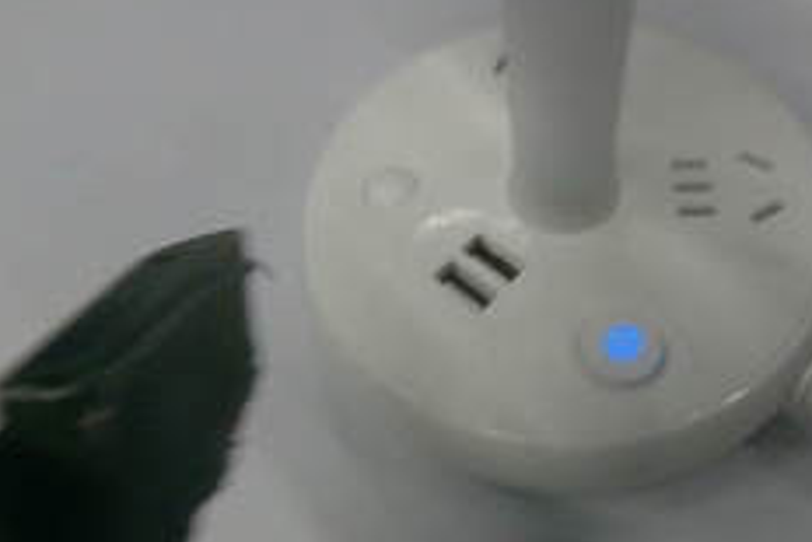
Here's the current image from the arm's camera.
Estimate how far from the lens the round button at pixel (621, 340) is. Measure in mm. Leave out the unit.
143
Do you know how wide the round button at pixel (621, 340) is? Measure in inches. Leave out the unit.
0.6
